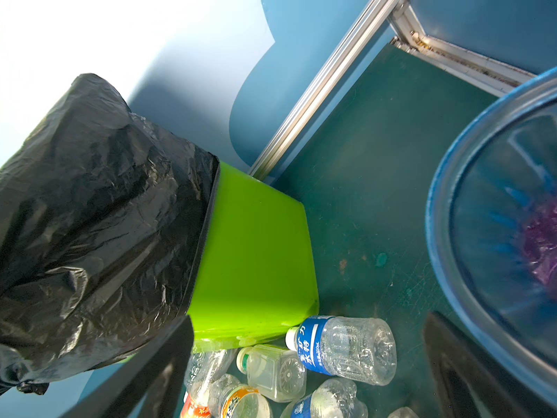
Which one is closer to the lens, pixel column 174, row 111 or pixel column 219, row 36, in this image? pixel column 219, row 36
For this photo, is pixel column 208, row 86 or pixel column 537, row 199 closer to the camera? pixel column 537, row 199
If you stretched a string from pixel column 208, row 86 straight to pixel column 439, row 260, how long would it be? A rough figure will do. approximately 18 inches
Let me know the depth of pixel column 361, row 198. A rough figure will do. approximately 15 inches
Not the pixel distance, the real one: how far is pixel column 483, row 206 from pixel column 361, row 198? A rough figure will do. approximately 12 inches
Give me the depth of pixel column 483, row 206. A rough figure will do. approximately 4 inches
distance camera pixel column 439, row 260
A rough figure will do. approximately 3 inches
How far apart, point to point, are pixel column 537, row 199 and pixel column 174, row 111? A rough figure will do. approximately 20 inches
